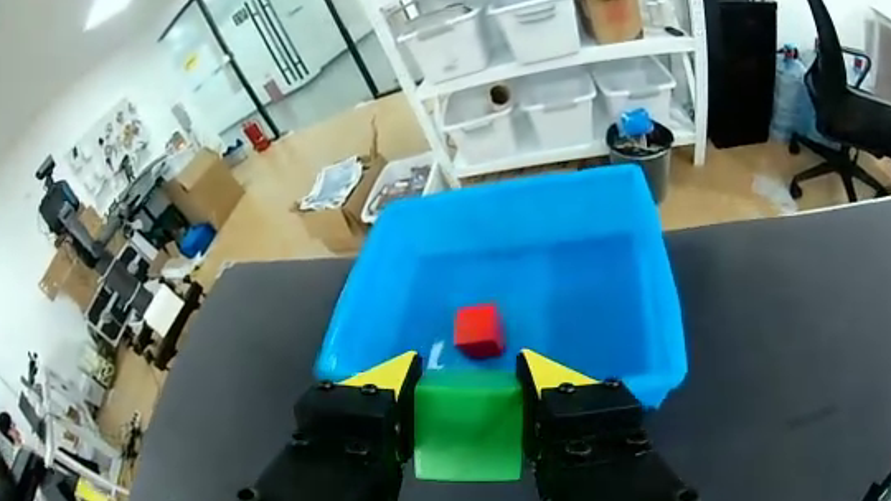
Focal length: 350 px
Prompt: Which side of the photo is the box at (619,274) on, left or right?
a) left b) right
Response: b) right

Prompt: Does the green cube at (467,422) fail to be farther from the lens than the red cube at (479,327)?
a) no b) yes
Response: b) yes

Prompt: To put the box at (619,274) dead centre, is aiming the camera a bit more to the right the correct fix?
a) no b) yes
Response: b) yes

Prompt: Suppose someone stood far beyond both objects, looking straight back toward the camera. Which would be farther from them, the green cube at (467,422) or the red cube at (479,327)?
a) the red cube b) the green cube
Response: b) the green cube

